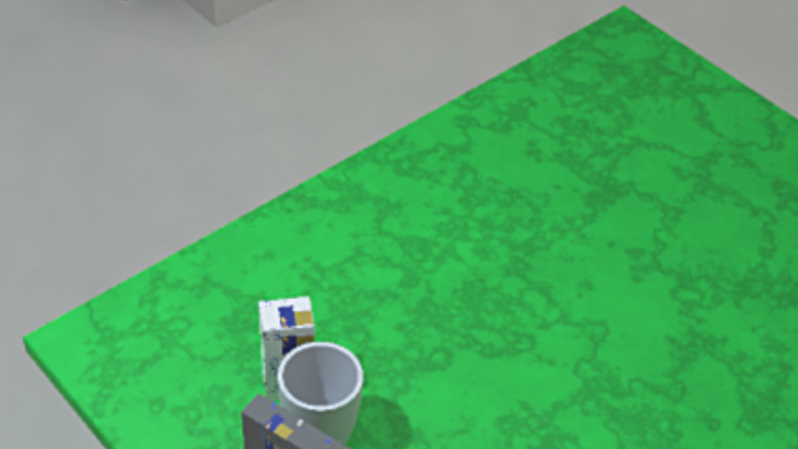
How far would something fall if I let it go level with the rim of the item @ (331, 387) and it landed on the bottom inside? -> roughly 10 cm
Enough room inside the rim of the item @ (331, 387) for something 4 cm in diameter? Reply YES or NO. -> YES
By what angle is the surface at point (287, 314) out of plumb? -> roughly 90°
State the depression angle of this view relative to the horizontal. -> roughly 46°
